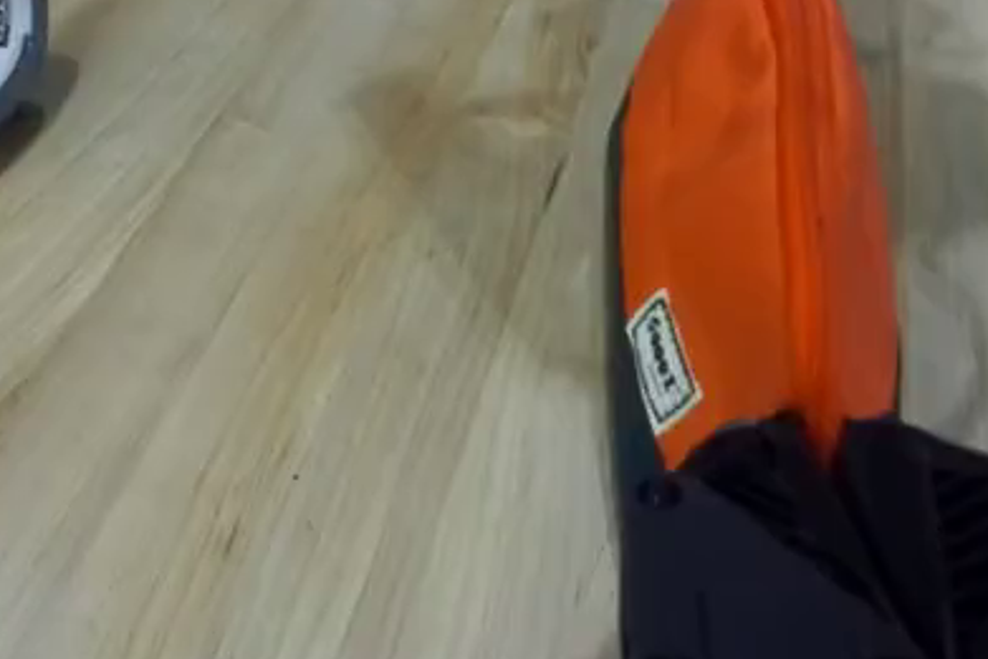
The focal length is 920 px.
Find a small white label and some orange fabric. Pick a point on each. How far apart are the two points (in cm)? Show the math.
Small white label: pixel (673, 392), depth ≈ 24.0 cm
Orange fabric: pixel (751, 185), depth ≈ 23.8 cm
Difference in the image plane ≈ 5.7 cm
Depth difference = 24.0 - 23.8 = 0.2 cm
Total distance = sqrt(difference in the image plane^2 + depth difference^2) = sqrt(5.7^2 + 0.2^2) = 5.7 cm
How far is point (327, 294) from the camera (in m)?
0.31
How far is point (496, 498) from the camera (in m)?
0.27
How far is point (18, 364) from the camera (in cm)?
28.8
